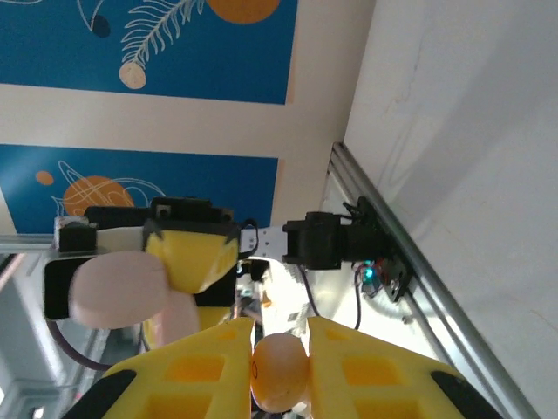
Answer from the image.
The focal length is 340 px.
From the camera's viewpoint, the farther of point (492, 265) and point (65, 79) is point (65, 79).
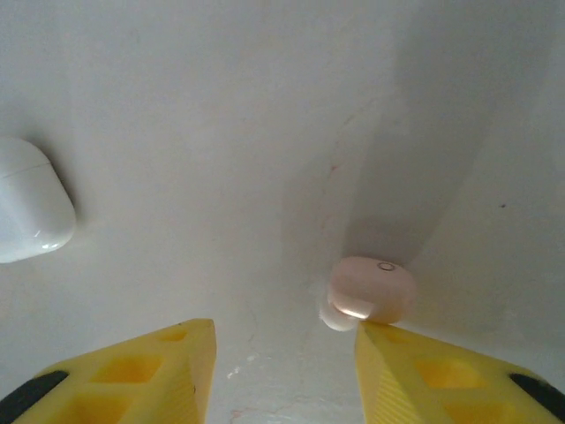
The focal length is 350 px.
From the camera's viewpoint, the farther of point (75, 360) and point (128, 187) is point (128, 187).
